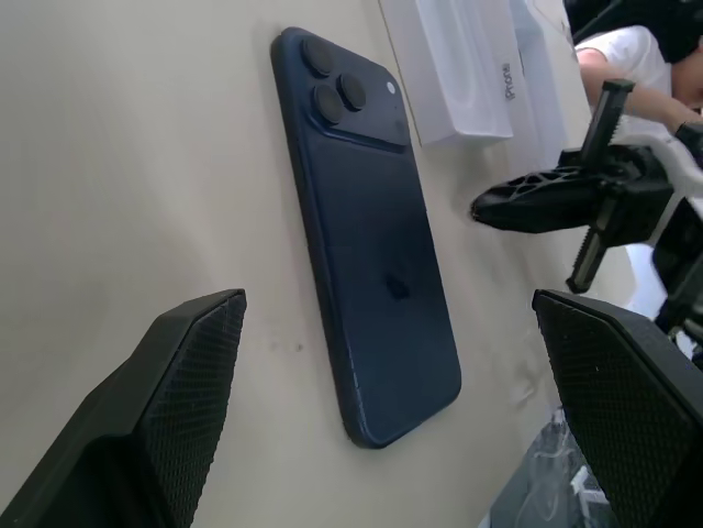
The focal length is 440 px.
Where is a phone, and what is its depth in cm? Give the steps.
Location: (397, 373)
Edge pixels: (332, 43), (408, 431)
Size in the image = √((408 - 332)² + (431 - 43)²) = 395 px
Physical size ≈ 15.7 cm
Depth = focal length · physical size / size in the image = 440 · 15.7 / 395 = 17.5 cm
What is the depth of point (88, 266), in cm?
9.9
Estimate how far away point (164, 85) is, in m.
0.122
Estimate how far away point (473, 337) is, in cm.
22.3
